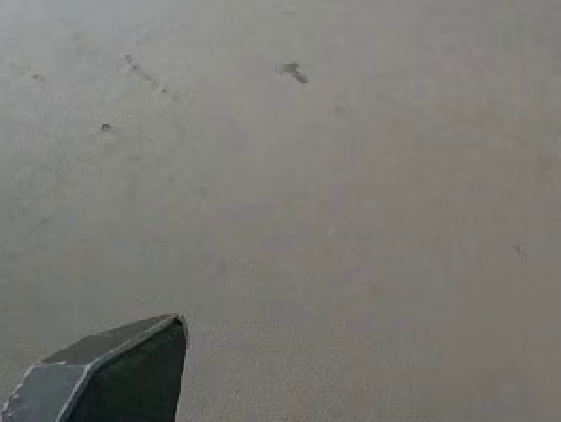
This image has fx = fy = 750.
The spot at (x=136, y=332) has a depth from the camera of 9.3 cm.
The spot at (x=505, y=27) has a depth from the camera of 24.5 cm.
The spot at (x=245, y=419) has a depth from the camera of 12.1 cm.
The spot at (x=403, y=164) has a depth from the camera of 17.9 cm.
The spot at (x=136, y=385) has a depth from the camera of 8.5 cm.
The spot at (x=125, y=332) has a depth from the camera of 9.5 cm.
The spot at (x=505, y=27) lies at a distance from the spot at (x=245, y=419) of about 17.5 cm.
